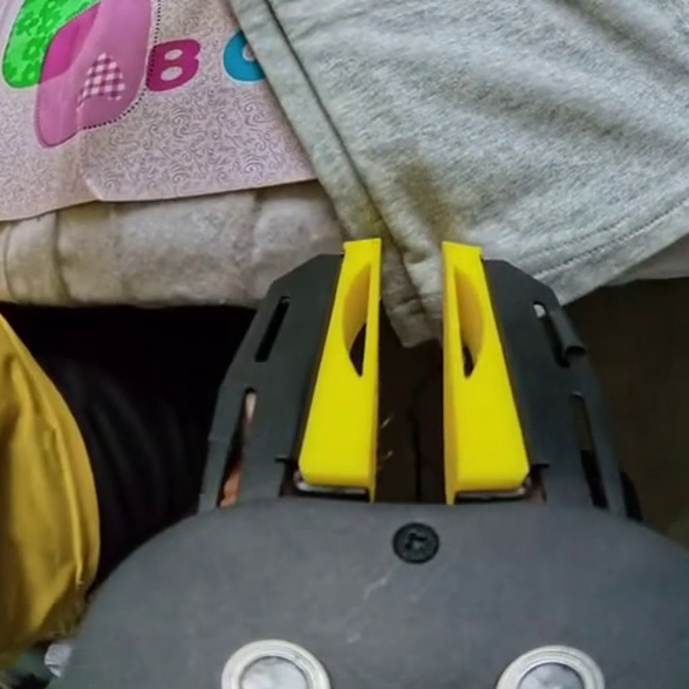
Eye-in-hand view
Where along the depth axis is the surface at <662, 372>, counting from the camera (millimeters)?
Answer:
Depth: 866 mm.
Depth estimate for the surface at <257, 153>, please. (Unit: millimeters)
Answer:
The camera is 195 mm from the surface at <257, 153>.
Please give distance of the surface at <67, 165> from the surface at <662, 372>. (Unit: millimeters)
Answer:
About 1283 mm.
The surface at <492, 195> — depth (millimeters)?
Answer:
Roughly 169 mm from the viewpoint.
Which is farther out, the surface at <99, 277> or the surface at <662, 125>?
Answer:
The surface at <99, 277> is further.
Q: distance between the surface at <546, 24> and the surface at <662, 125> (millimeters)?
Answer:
My estimate is 92 mm.
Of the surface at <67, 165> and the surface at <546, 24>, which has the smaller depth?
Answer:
Should be the surface at <546, 24>.
